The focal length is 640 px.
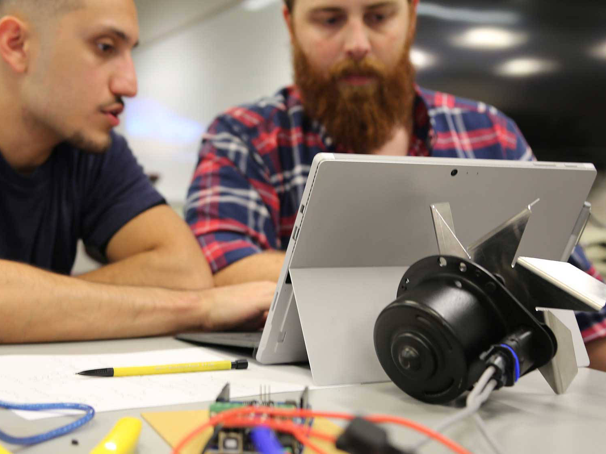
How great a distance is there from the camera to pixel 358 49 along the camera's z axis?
4.46 ft

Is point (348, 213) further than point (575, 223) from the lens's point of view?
No

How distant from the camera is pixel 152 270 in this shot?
44.6 inches

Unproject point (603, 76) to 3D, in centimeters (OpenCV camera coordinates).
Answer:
(96, -48, 209)

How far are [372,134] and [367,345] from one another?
2.68 ft

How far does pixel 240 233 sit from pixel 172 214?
154 millimetres

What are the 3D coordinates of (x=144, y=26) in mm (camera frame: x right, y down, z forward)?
(-1418, -1791, 5701)

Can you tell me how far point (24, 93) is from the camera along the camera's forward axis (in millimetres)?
1230

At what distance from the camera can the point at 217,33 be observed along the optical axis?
462 centimetres

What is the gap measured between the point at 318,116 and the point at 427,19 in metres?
1.56

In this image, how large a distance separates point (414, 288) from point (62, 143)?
100 cm

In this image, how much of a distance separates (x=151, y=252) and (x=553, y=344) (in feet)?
2.59

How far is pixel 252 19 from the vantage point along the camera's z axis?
13.6 ft

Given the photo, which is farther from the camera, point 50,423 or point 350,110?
point 350,110

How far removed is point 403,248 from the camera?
2.32 feet

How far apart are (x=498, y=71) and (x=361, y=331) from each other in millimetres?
2010

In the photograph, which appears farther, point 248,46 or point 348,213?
point 248,46

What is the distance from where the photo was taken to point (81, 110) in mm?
1216

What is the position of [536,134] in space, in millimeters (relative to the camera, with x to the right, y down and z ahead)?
(840, -335, 2337)

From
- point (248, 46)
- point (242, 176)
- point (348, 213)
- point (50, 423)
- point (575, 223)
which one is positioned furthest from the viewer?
point (248, 46)

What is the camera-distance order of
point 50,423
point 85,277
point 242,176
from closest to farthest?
point 50,423, point 85,277, point 242,176

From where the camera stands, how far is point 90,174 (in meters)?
1.34

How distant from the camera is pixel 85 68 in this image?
47.2 inches
